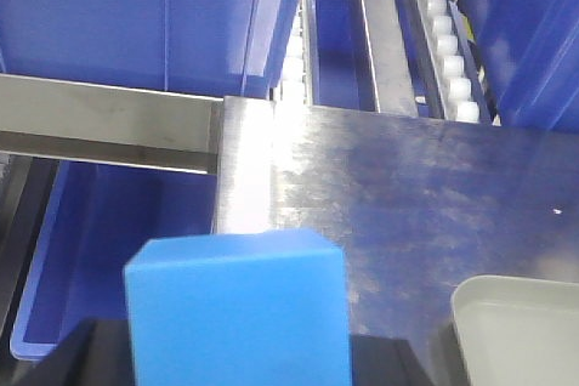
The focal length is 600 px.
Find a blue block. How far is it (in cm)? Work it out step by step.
Position in the image: (239, 321)
Edge pixels: (135, 358), (348, 336)
Size in the image = √((348 − 135)² + (358 − 336)²) = 214 px
Actual size ≈ 3.4 cm
Distance from the camera = focal length × actual size / size in the image = 600 × 3.4 / 214 = 9.5 cm
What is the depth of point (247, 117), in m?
0.49
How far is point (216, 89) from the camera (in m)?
0.52
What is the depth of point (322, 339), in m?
0.09
